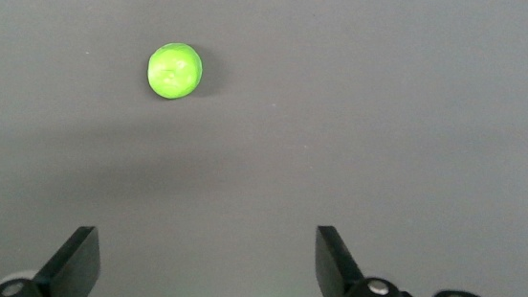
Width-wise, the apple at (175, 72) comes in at 7 cm.
